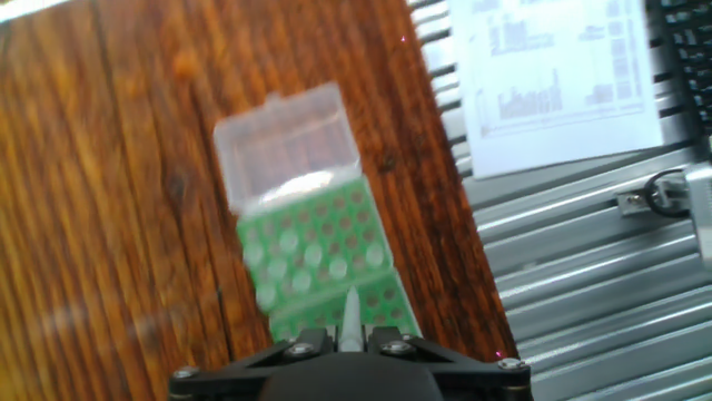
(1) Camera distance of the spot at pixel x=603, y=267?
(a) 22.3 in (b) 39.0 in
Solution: a
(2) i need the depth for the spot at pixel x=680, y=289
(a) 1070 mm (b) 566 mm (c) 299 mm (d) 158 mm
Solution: b
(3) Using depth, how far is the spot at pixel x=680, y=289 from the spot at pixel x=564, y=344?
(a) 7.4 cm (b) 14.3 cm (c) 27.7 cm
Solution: b
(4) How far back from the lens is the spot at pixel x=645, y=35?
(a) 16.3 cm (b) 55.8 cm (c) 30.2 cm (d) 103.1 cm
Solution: b
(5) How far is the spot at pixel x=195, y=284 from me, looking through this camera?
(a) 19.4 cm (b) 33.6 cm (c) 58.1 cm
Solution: c
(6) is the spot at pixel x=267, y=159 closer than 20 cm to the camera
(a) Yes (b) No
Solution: b
